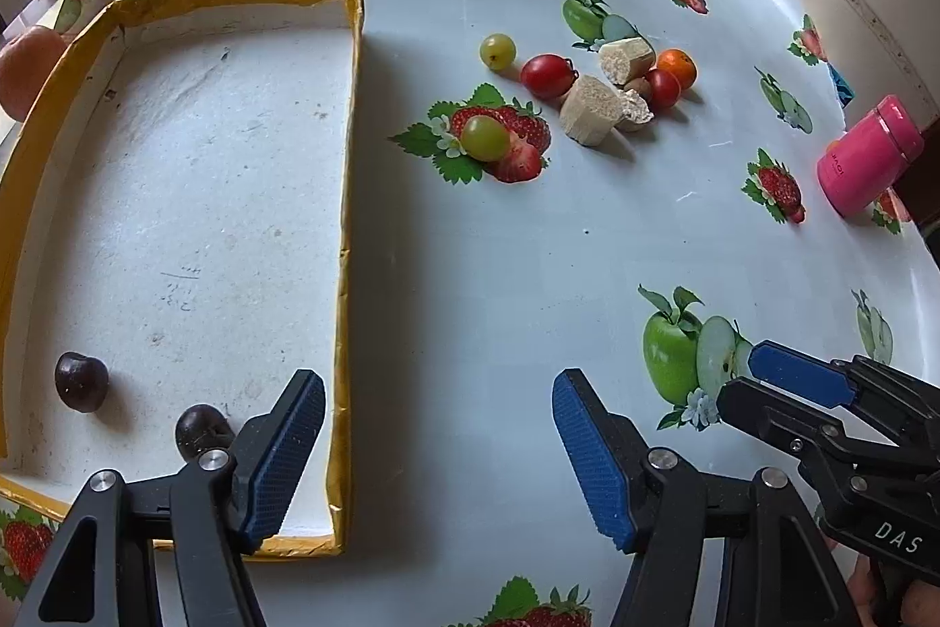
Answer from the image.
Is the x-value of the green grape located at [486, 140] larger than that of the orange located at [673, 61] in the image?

No.

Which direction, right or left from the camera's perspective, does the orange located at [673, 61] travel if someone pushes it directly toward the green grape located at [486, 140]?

Left.

